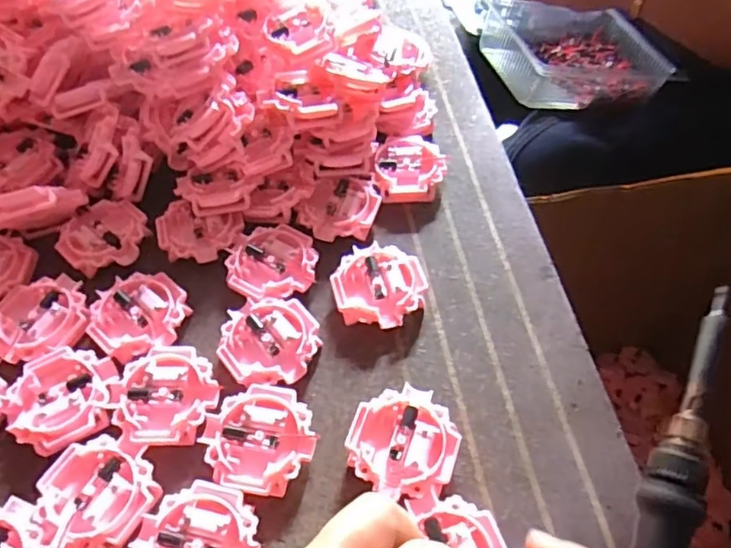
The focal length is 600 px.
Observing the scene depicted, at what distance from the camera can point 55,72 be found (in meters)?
0.365

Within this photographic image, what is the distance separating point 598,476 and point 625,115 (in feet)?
1.764

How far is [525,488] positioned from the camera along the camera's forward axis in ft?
0.946

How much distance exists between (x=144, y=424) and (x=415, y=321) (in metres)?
0.154

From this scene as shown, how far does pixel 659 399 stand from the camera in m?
0.873

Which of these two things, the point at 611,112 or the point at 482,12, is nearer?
the point at 611,112

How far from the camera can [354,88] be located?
1.261ft

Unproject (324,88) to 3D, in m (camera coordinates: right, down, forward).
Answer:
(-0.027, -0.120, 0.386)

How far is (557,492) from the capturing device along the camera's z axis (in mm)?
286

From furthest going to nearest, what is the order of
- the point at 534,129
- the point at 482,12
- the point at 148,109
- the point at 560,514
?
the point at 482,12
the point at 534,129
the point at 148,109
the point at 560,514

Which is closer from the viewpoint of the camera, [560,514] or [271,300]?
[560,514]

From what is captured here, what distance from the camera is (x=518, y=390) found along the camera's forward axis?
12.48 inches

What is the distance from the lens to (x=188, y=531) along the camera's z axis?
0.878ft

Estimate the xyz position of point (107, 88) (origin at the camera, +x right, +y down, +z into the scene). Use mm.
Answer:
(-163, -117, 377)

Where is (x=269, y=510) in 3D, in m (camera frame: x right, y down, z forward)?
(-0.046, 0.113, 0.285)

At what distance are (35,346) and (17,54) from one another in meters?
0.180

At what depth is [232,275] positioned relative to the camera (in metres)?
0.351

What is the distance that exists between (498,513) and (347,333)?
12.2cm

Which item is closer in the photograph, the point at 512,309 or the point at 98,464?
the point at 98,464

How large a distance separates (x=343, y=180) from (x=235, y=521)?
0.707ft

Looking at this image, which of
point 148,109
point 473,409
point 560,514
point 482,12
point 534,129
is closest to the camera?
point 560,514

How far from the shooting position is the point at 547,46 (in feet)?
2.516

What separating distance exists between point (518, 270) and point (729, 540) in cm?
68.3
